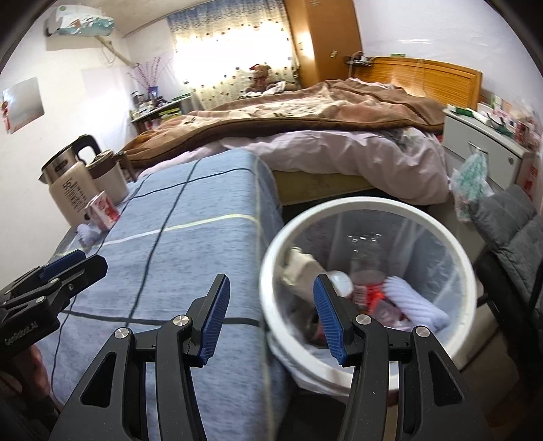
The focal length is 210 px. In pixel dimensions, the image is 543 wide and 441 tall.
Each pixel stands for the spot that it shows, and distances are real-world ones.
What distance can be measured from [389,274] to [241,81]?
9.090ft

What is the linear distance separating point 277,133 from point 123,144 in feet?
6.76

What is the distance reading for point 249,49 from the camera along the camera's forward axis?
6.244 ft

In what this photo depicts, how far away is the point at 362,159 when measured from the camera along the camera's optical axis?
0.62m

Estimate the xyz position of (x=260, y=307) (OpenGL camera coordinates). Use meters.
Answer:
(-0.009, -0.077, -0.195)

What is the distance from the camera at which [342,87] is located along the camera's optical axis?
1.29m

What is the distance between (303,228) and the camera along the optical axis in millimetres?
263

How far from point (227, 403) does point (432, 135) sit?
1027 millimetres

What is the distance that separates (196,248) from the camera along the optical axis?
255mm

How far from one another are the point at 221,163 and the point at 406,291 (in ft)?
1.40

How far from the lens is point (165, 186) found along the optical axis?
0.43 m

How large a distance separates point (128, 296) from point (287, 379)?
0.691 feet

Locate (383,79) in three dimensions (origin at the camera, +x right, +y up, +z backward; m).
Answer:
(0.926, 1.218, -1.194)

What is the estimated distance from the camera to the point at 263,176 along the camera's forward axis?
1.628ft

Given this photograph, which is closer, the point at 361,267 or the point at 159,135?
the point at 361,267

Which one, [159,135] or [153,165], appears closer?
[153,165]

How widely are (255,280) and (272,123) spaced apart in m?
0.57

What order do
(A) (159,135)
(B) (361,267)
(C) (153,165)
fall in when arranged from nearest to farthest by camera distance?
(B) (361,267) → (C) (153,165) → (A) (159,135)

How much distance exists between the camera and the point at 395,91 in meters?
0.93

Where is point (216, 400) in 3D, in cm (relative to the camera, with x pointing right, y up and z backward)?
(-4.2, -13.6, -12.0)

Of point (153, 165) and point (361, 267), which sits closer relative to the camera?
point (361, 267)

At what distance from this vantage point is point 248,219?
0.944ft

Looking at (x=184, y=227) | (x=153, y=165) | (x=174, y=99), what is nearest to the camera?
(x=184, y=227)
